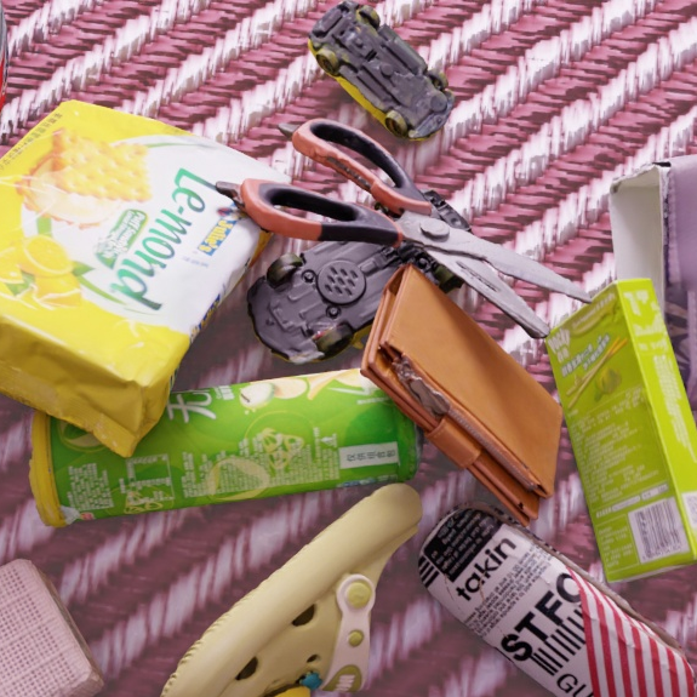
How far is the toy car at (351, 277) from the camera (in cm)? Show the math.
Edge pixels: (252, 328), (469, 227)
Actual size across the line of sight: about 14.6 cm
Size in pixels = sqrt((469 - 252)^2 + (328 - 227)^2) = 239 px
Focal length: about 1110 px
Depth = focal length * actual size / size in pixels = 1110 * 14.6 / 239 = 67.8 cm
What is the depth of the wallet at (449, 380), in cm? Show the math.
Edge pixels: (378, 308), (553, 479)
Actual size across the line of sight: about 13.6 cm
Size in pixels = sqrt((553 - 378)^2 + (479 - 308)^2) = 245 px
Depth = focal length * actual size / size in pixels = 1110 * 13.6 / 245 = 61.6 cm
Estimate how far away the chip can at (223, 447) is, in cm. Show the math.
Edge pixels: (28, 474), (415, 424)
Actual size across the line of sight: about 22.4 cm
Size in pixels = sqrt((415 - 28)^2 + (474 - 424)^2) = 390 px
Depth = focal length * actual size / size in pixels = 1110 * 22.4 / 390 = 63.8 cm
